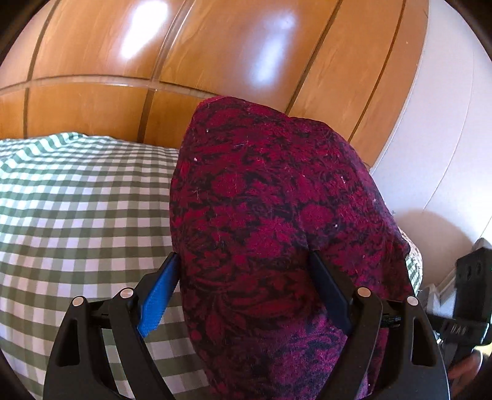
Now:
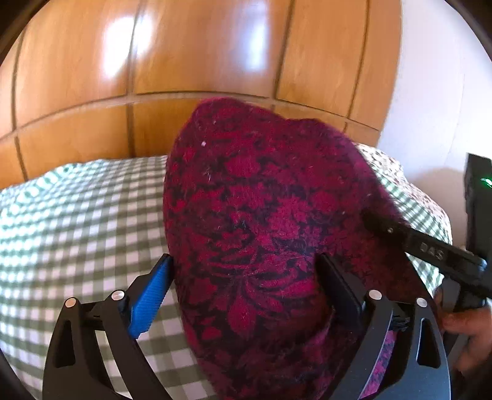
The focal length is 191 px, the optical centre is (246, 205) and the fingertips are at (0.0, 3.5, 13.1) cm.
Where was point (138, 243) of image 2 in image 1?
[150, 229]
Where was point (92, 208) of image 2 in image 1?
[101, 183]
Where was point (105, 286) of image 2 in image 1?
[112, 267]
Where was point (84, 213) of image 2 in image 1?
[92, 186]
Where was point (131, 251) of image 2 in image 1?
[143, 235]
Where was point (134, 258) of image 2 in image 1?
[147, 243]
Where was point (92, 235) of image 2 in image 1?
[100, 212]
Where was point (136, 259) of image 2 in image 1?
[149, 244]
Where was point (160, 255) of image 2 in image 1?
[170, 249]
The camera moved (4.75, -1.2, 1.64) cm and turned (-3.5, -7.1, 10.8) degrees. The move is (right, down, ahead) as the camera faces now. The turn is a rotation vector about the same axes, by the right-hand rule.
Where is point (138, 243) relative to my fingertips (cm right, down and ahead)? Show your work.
Match in image 1: (150, 229)
Lens distortion: too large to triangulate
Depth by eye ≈ 19.0 cm
Right of the camera ≈ -12.4 cm
Down from the camera ≈ 4.3 cm
From the fingertips = (right, down, depth) - fingertips = (-12.4, 4.3, 19.0) - (0.0, 3.5, 13.1) = (-12.4, 0.8, 5.9) cm
Between the fingers? no
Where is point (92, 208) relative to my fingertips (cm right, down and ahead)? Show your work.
Match in image 1: (101, 183)
Lens distortion: too large to triangulate
Depth by eye ≈ 21.5 cm
Right of the camera ≈ -22.8 cm
Down from the camera ≈ 0.4 cm
From the fingertips = (right, down, depth) - fingertips = (-22.8, 0.4, 21.5) - (0.0, 3.5, 13.1) = (-22.8, -3.1, 8.4) cm
Between the fingers? no
